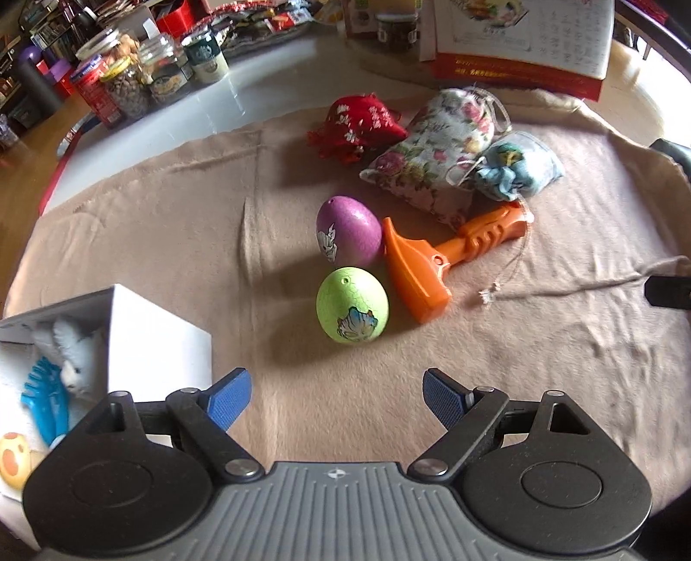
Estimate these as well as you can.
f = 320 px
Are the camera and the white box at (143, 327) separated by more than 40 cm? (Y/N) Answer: N
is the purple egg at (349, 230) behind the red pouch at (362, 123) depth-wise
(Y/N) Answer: N
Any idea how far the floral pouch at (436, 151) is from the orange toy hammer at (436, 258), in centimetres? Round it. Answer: The distance of the floral pouch at (436, 151) from the orange toy hammer at (436, 258) is about 10 cm.
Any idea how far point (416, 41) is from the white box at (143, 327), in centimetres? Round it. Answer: In the real scene, point (416, 41) and the white box at (143, 327) are separated by 43 cm, point to point.
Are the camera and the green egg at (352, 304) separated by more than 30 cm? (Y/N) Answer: N
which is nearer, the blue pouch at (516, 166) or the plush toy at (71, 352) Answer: For the blue pouch at (516, 166) versus the plush toy at (71, 352), closer to the camera is the plush toy.
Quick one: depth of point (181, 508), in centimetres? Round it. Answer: From where the picture was taken, point (181, 508) is about 5 cm away.
